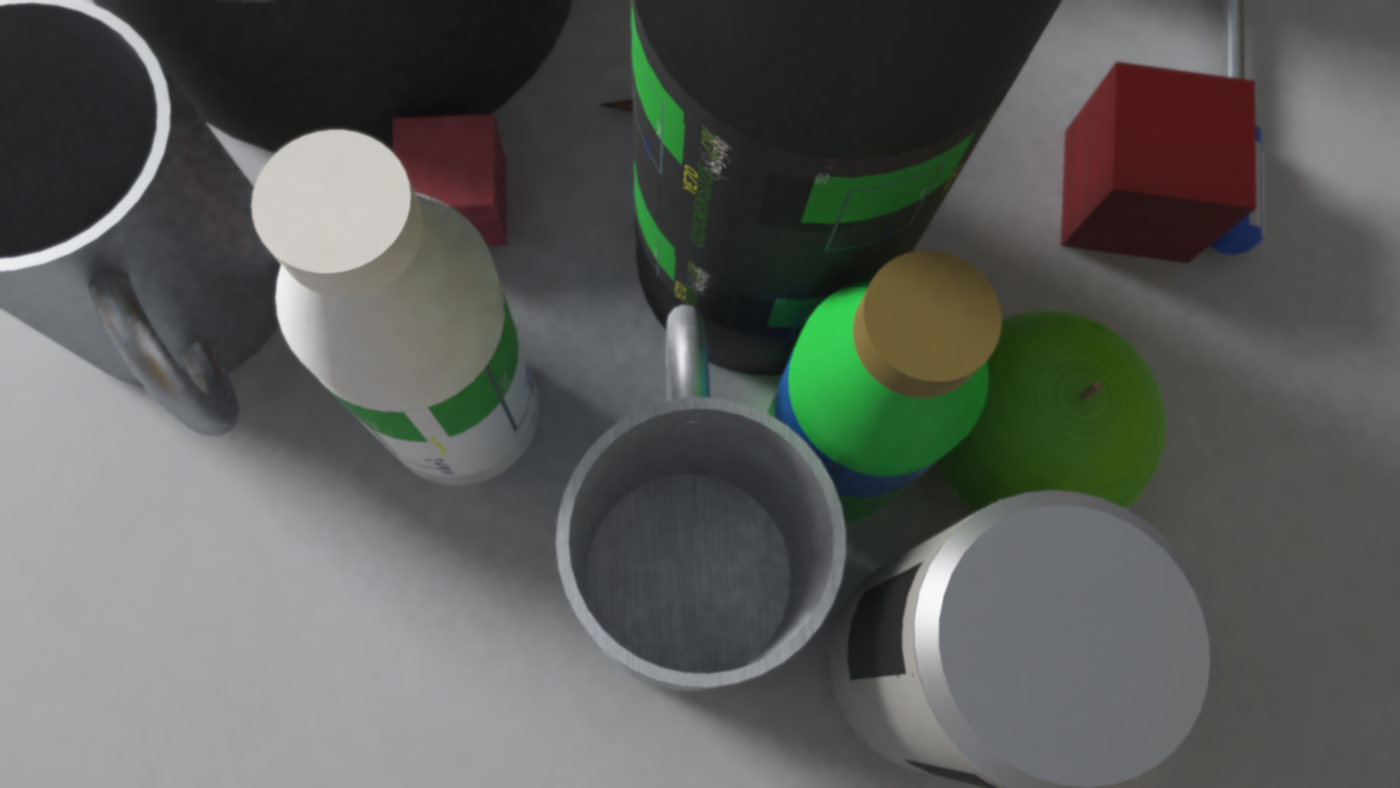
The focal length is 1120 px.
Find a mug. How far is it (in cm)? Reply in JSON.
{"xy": [151, 239], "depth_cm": 28.5}
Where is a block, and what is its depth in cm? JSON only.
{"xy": [1159, 163], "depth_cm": 35.2}
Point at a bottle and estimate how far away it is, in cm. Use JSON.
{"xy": [891, 375], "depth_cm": 24.1}
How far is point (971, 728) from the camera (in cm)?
22.9
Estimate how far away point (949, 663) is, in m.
0.232
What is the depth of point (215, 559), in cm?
35.0
